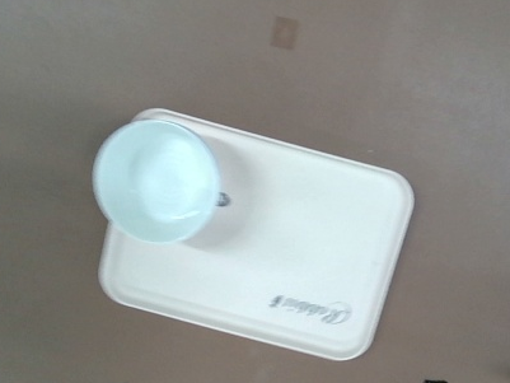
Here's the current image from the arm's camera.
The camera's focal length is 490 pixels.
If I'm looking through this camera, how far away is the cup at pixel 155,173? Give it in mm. About 504 millimeters
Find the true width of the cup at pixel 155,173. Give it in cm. About 12.0 centimeters
